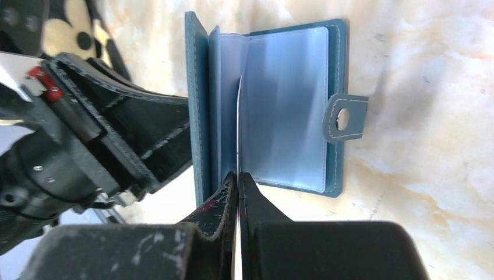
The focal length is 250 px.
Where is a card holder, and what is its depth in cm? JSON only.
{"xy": [273, 136], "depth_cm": 17.2}
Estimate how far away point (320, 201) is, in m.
0.17
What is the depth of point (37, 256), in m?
0.03
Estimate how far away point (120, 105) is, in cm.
16.0
